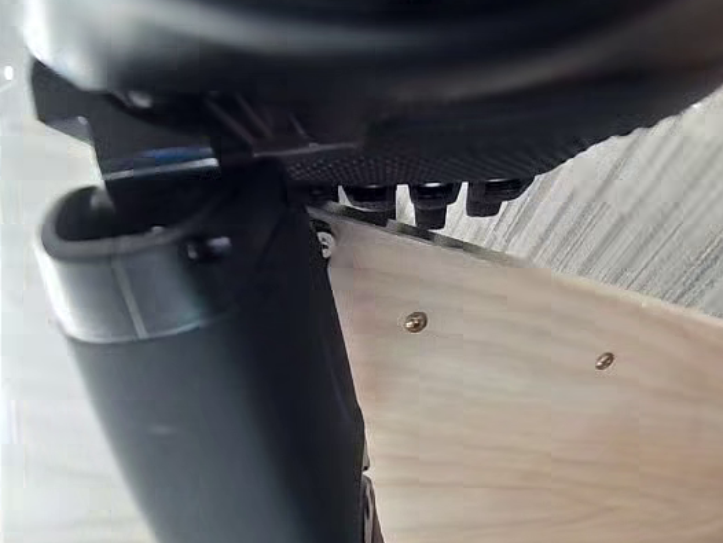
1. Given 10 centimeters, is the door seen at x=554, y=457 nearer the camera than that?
No
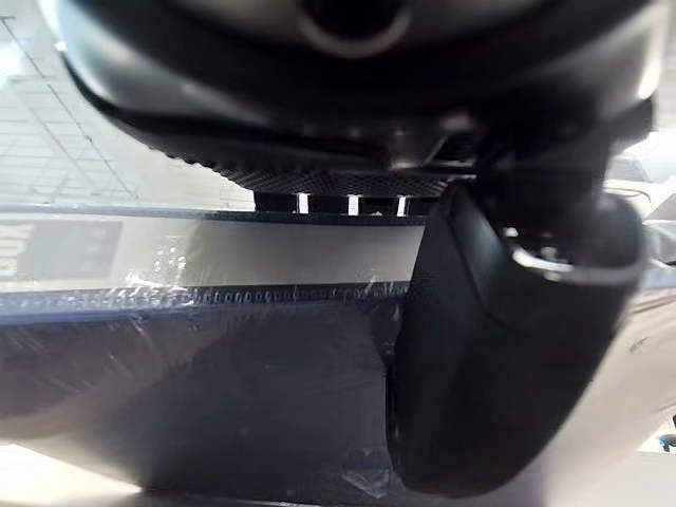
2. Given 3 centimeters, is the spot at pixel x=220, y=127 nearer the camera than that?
No
